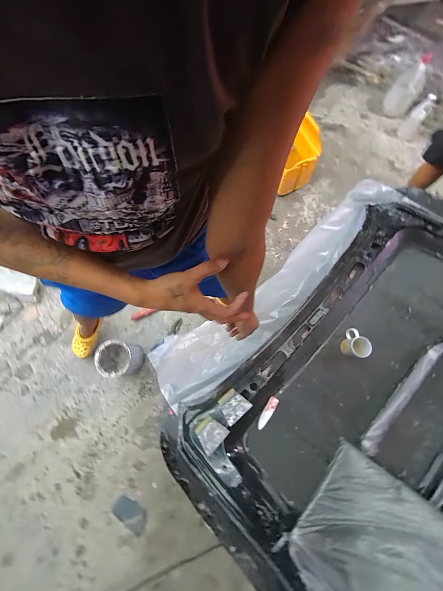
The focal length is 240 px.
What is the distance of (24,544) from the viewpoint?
1.05 m

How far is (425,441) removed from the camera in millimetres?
873

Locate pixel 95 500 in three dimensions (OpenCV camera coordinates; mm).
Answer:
(-574, 937, 1116)

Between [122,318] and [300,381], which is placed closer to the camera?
[300,381]

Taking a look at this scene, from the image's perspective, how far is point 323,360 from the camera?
1054mm

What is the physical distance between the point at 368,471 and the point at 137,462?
972 mm

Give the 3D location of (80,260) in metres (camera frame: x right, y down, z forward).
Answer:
(-0.191, -0.048, 0.332)

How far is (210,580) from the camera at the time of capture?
1.06 meters

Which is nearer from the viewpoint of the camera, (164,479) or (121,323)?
(164,479)

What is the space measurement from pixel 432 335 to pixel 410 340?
7.9 centimetres

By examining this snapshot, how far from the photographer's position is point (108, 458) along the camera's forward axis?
3.811 ft

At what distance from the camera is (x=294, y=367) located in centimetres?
102.3

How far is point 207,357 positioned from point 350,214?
103.3 centimetres

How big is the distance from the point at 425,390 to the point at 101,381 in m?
1.44

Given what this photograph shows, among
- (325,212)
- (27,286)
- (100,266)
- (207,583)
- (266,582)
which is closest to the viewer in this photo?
(100,266)

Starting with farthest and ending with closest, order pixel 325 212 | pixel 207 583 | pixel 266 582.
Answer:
pixel 325 212 > pixel 207 583 > pixel 266 582

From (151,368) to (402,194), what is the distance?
5.031 ft

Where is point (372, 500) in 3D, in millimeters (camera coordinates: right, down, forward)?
(489, 664, 793)

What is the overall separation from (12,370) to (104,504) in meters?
0.81

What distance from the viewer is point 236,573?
3.656 ft

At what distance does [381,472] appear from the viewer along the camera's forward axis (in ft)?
2.72

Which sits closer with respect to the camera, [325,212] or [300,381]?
[300,381]

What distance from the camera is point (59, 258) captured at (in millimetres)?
319
